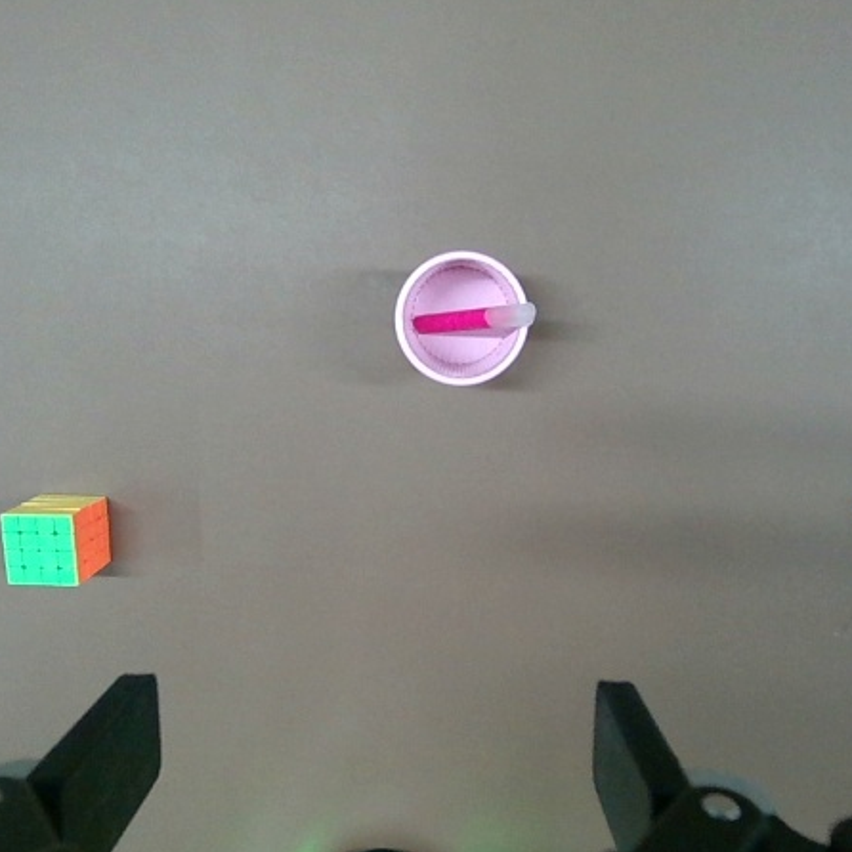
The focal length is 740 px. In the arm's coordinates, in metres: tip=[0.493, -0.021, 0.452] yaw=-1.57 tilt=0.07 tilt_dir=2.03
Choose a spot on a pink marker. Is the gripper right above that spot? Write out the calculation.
Pink marker: pixel (457, 321)
Where the gripper would land: (446, 448)
Offset right in the image ≈ 0.011 m
Offset up in the image ≈ 0.102 m
Image right, in the arm's axes = (cos(yaw), sin(yaw)) = (cos(-1.57), sin(-1.57)) = (0.001, -1.000)
Image up, in the arm's axes = (-sin(yaw), cos(yaw)) = (1.000, 0.001)
Move = offset right * image right + offset up * image up = 0.011 * (0.001, -1.000) + 0.102 * (1.000, 0.001) = (0.102, -0.011) m
Target = tip + move = (0.493, -0.021) + (0.102, -0.011) = (0.595, -0.032) m
Length of the move = sqrt(0.102^2 + (-0.011)^2) = 0.103 m
Lined up (within 0.02 m)? 0.103 >= 0.02, so no
